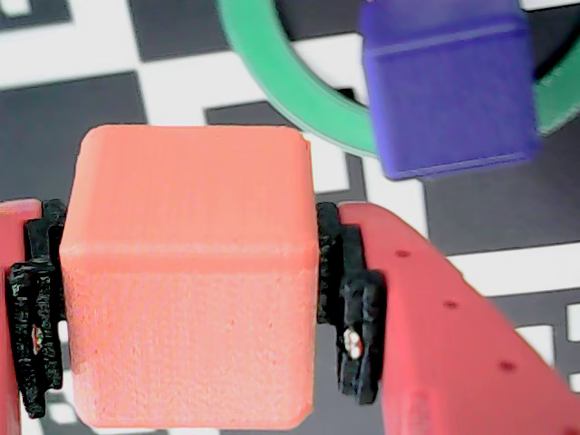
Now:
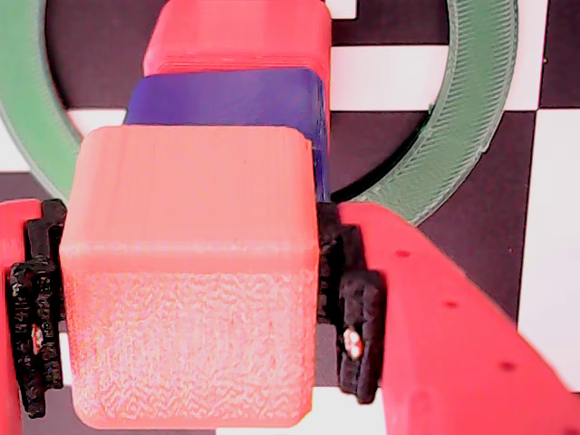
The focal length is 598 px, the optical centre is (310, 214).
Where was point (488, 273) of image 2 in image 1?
[560, 185]
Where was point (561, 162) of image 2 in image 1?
out of view
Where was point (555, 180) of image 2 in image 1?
out of view
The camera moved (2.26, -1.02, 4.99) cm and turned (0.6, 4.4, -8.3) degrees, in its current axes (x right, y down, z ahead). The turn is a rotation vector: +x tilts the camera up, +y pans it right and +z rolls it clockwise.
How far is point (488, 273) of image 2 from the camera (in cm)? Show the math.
Match in image 1: (560, 185)
Lens distortion: too large to triangulate
Depth ≈ 13.3 cm
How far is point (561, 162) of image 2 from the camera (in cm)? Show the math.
Match in image 1: out of view, so can't triangulate
Depth ≈ 12.3 cm
